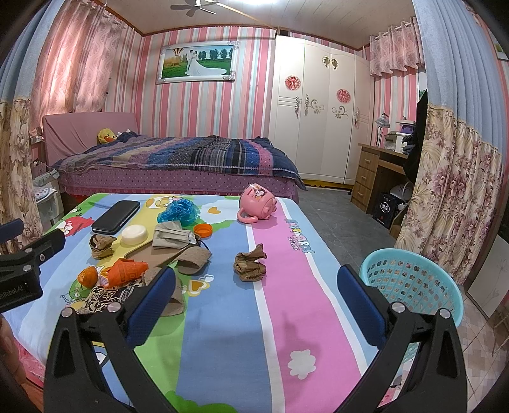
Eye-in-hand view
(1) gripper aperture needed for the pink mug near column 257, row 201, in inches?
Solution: Approx. 3.3 inches
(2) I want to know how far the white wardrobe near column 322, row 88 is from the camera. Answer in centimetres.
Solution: Approx. 218.5 centimetres
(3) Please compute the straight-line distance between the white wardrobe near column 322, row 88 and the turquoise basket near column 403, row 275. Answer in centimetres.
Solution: Approx. 263.1 centimetres
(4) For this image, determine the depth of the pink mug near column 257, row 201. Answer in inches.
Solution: Approx. 18.0 inches
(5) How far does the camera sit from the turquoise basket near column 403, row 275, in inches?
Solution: Approx. 13.6 inches
